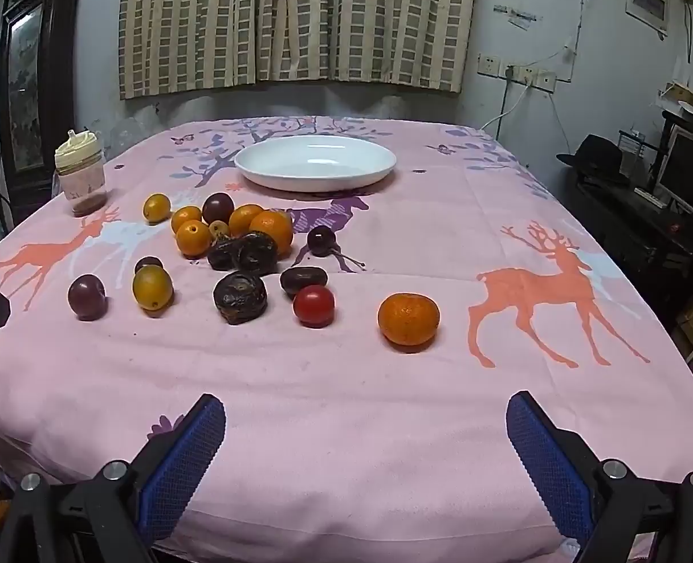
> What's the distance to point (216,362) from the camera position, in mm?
219
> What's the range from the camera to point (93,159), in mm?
414
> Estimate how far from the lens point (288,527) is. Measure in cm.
14.2
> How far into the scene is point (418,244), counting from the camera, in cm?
36.8
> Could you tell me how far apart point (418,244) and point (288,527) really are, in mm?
298
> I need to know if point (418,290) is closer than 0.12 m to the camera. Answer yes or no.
no
